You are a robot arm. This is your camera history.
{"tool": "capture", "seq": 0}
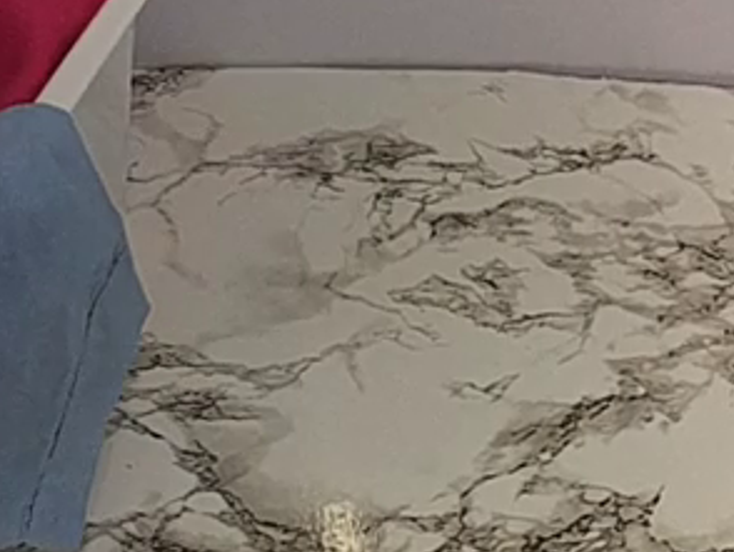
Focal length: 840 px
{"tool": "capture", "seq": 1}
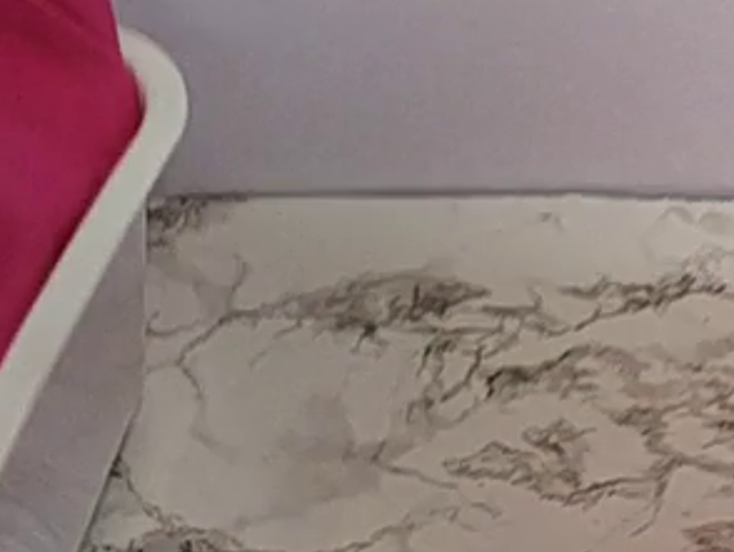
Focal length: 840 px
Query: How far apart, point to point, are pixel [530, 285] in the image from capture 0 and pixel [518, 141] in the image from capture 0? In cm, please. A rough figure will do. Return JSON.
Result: {"estimate_cm": 10}
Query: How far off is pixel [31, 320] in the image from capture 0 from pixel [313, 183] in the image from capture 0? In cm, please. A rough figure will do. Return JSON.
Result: {"estimate_cm": 24}
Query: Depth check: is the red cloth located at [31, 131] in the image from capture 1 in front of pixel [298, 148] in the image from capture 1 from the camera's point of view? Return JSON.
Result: {"estimate": true}
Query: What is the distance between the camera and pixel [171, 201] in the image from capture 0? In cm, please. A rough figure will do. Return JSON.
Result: {"estimate_cm": 43}
